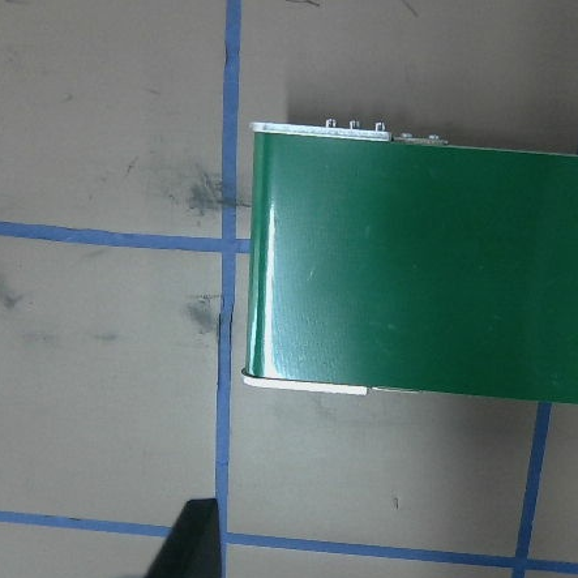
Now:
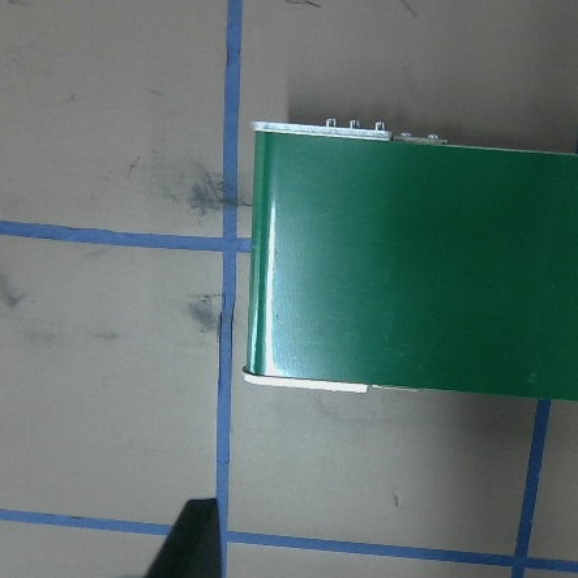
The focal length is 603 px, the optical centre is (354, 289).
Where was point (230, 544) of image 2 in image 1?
[229, 546]
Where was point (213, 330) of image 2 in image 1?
[212, 332]
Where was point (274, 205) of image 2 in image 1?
[273, 206]
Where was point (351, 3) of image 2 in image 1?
[351, 2]
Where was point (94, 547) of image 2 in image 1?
[93, 548]
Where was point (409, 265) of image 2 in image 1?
[408, 267]
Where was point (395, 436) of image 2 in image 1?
[395, 437]
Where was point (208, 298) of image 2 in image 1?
[206, 299]
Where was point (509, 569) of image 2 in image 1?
[509, 571]
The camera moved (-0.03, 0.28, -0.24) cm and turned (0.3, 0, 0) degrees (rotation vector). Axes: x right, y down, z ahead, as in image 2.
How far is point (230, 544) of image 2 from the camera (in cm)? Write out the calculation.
In image 1: (229, 546)
Lens distortion: small
Corrected for the turn = (229, 546) rotated by (-0.3, 0, 0) degrees = (229, 550)
Disparity in y = 550 - 544 = 6 px, too small to triangulate
Depth ≈ 48.9 cm
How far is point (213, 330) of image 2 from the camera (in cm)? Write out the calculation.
In image 1: (212, 332)
Lens distortion: small
Corrected for the turn = (212, 332) rotated by (-0.3, 0, 0) degrees = (212, 335)
Disparity in y = 335 - 330 = 5 px, too small to triangulate
Depth ≈ 45.1 cm
